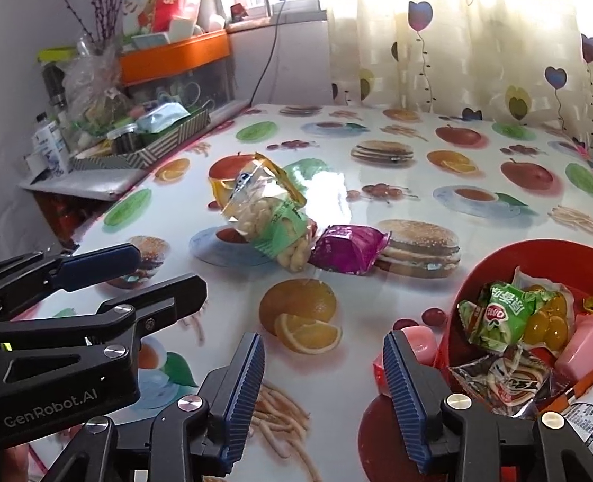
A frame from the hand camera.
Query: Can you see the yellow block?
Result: nope
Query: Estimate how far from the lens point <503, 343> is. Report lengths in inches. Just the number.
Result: 5.8
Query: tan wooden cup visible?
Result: nope
